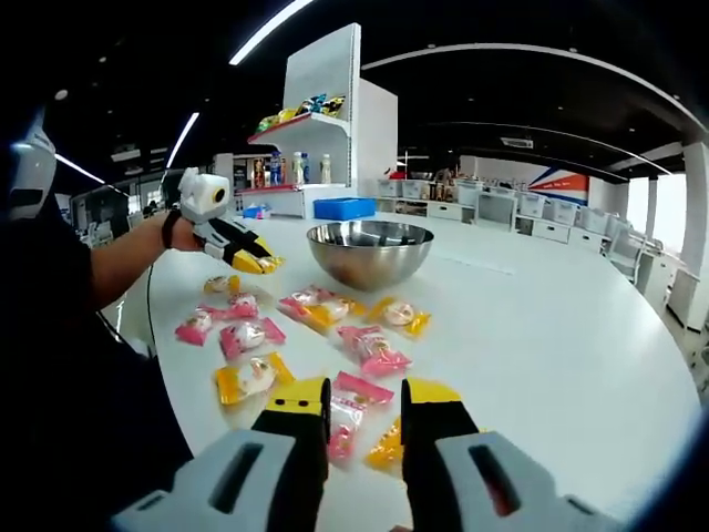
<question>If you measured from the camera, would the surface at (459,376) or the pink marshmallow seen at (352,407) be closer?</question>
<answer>pink marshmallow seen at (352,407)</answer>
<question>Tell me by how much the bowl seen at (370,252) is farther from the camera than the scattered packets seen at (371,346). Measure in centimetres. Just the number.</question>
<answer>6.5</answer>
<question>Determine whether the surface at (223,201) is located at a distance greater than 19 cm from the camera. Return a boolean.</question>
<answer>True</answer>
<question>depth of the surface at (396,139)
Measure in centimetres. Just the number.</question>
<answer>333.2</answer>
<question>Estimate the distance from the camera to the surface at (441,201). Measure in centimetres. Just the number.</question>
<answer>246.6</answer>
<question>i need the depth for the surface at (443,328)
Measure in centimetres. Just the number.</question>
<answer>27.0</answer>
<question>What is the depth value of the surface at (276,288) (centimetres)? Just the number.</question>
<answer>37.4</answer>
